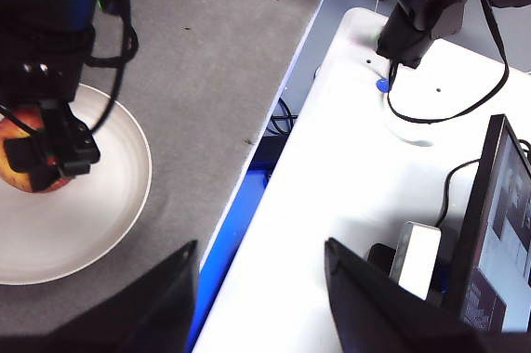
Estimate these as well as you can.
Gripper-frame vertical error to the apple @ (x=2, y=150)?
In the gripper's frame, the vertical correction needed to align with the apple @ (x=2, y=150) is 38 mm down.

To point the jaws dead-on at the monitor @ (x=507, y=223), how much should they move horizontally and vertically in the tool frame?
Move 200 mm to the right and 92 mm down.

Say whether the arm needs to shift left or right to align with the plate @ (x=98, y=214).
Looks like left.

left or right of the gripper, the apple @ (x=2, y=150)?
Easy: left.

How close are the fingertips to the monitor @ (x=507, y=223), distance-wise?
I'd put it at 294 mm.

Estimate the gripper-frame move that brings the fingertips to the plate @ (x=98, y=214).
Using the gripper's own axes, the move from the fingertips to the plate @ (x=98, y=214) is 155 mm to the left, 109 mm down and 243 mm forward.

